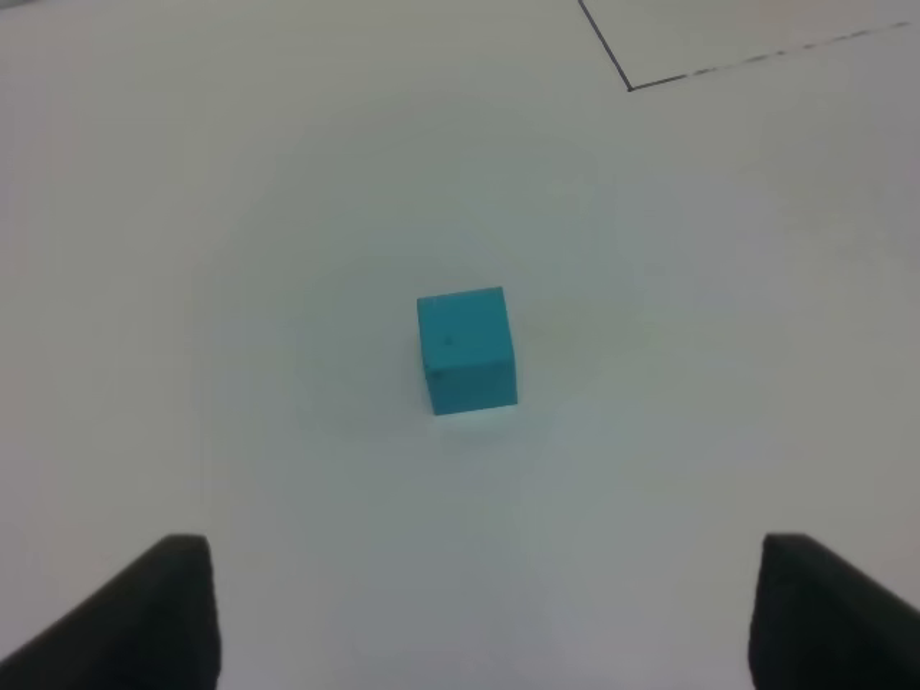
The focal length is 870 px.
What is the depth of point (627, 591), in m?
0.340
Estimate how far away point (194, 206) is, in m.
0.478
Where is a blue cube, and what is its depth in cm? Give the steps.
Location: (467, 350)
Endpoints: (459, 294), (475, 410)
Apparent size = sqrt((475 - 459)^2 + (410 - 294)^2) = 117 px
True size ≈ 5.2 cm
Depth = focal length * true size / apparent size = 870 * 5.2 / 117 = 38.7 cm
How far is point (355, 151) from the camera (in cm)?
49.3
